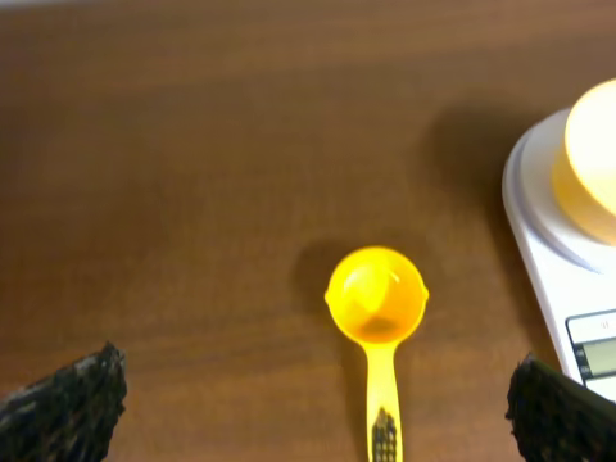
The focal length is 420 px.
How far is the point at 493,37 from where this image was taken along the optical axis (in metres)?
0.407

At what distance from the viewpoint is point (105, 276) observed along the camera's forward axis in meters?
0.328

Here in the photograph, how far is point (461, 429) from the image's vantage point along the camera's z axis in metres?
0.269

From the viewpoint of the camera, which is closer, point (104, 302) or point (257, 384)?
point (257, 384)

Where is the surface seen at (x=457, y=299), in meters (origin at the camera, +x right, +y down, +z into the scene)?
(0.111, 0.051, 0.304)

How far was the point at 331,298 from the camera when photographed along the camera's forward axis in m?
0.281

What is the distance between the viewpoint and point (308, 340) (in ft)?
0.980

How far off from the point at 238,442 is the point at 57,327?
0.160 meters

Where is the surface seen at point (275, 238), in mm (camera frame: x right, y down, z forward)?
(-26, 6, 333)

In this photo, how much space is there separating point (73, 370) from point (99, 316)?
0.855ft

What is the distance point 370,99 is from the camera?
0.384 meters

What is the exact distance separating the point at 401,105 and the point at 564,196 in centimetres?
16.6

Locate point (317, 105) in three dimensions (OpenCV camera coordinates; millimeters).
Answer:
(9, -115, 384)

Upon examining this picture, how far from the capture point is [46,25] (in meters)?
0.449

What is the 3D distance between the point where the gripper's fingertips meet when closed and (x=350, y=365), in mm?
206

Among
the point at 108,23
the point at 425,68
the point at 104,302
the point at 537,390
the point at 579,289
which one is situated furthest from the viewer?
the point at 108,23

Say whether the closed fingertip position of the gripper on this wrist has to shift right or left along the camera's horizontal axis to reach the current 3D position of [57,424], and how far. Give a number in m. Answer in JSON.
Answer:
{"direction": "left", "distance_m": 0.047}

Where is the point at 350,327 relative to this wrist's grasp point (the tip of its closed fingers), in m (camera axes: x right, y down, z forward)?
(0.027, 0.032, 0.189)

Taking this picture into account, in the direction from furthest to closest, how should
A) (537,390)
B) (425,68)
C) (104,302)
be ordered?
(425,68), (104,302), (537,390)

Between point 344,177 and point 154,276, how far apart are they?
17.1 cm

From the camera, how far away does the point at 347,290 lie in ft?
0.958

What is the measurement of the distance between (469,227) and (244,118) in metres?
0.219

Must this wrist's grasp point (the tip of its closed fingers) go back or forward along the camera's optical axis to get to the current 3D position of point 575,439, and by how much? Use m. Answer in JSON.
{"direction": "back", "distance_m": 0.021}

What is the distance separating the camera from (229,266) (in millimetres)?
326

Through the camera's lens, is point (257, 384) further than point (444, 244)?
No

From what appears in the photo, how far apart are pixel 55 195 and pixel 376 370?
0.987 feet

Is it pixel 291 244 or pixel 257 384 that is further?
pixel 291 244
